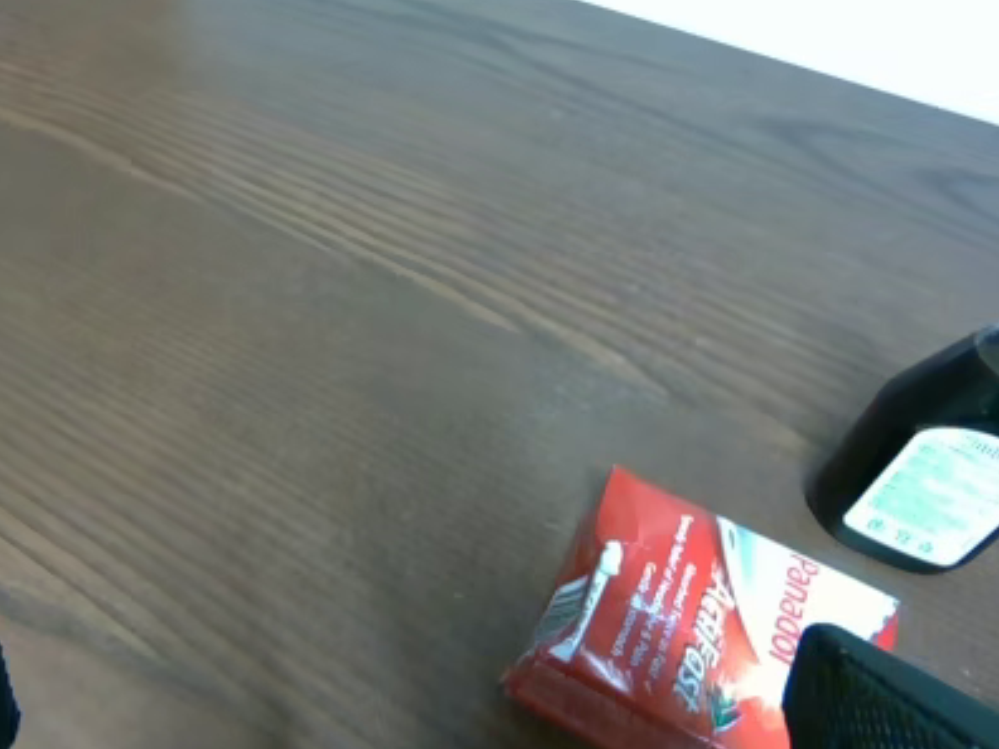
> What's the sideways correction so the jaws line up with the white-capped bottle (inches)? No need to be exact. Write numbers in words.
right seven inches
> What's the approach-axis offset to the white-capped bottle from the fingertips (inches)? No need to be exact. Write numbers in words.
five inches
